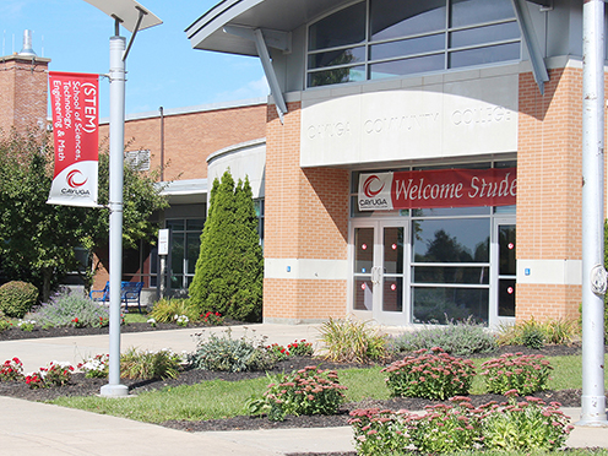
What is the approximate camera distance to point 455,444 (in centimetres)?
726

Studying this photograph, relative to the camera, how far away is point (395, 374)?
10.5 m

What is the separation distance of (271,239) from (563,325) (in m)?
8.05

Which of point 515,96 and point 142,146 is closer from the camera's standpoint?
point 515,96

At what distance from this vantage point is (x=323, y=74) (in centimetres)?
2155

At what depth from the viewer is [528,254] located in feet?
59.1

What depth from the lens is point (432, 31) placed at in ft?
63.9

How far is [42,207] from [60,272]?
353 cm

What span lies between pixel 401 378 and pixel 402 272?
36.1ft

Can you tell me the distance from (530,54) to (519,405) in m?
11.0

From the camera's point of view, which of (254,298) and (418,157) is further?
(254,298)

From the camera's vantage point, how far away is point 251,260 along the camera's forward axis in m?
23.3

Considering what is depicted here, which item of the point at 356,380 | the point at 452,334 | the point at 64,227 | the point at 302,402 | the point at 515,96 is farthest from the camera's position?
the point at 64,227

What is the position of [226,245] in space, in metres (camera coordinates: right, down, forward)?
(-2.07, 0.47, 23.21)

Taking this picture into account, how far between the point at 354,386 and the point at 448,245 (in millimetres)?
9861

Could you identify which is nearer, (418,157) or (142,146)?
(418,157)

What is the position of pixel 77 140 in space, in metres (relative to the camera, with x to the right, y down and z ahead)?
(-2.82, -1.09, 10.79)

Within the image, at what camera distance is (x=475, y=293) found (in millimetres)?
19899

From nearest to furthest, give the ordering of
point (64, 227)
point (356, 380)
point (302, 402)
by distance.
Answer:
point (302, 402), point (356, 380), point (64, 227)

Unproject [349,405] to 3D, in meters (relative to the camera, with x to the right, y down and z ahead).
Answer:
(0.51, 1.98, 9.86)

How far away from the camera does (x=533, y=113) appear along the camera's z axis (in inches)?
703

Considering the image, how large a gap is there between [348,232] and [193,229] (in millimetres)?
13708

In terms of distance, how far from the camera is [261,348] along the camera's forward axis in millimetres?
13096
